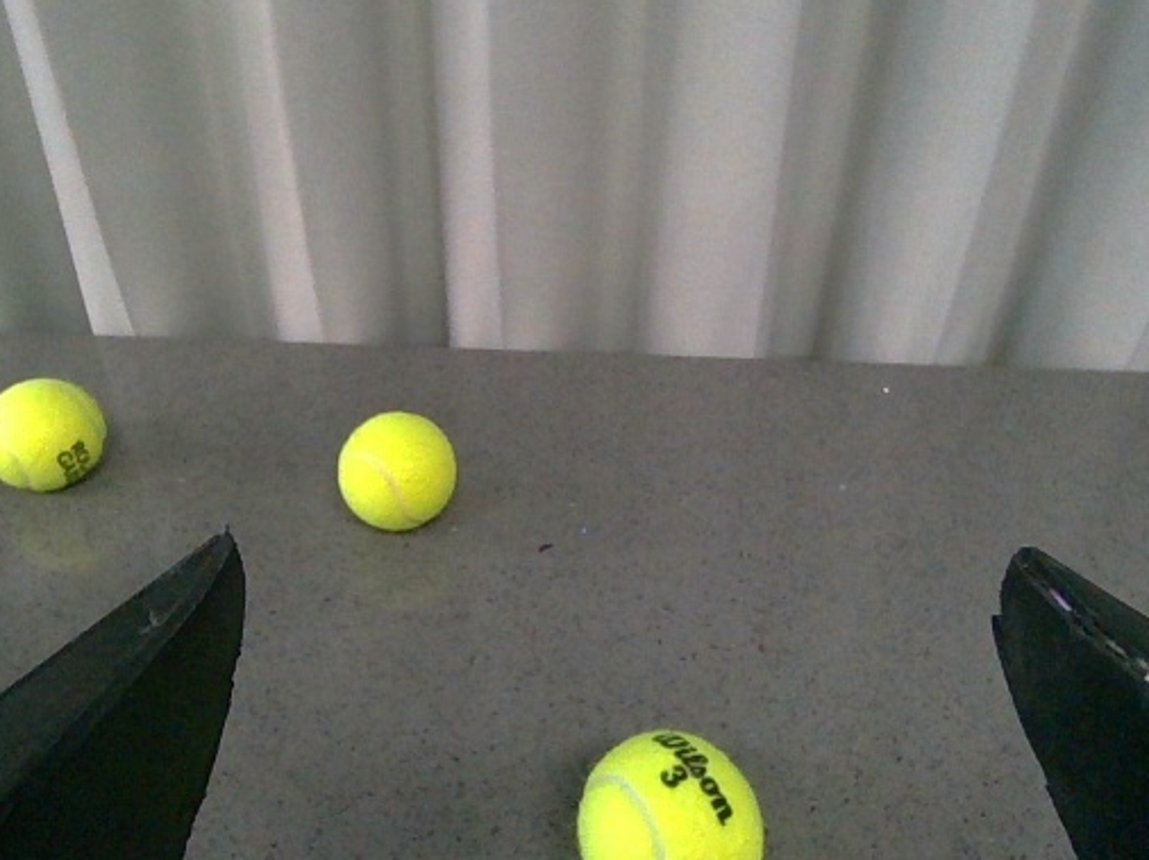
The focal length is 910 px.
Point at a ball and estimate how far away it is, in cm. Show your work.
Location: (671, 824)
Edges: (580, 814), (759, 814)
Span in the image = 759 - 580 = 179 px
Actual span ≈ 6.4 cm
Distance = focal length × actual span / span in the image = 910 × 6.4 / 179 = 32.5 cm
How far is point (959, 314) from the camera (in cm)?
70.1
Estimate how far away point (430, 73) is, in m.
0.629
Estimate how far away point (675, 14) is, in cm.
60.0
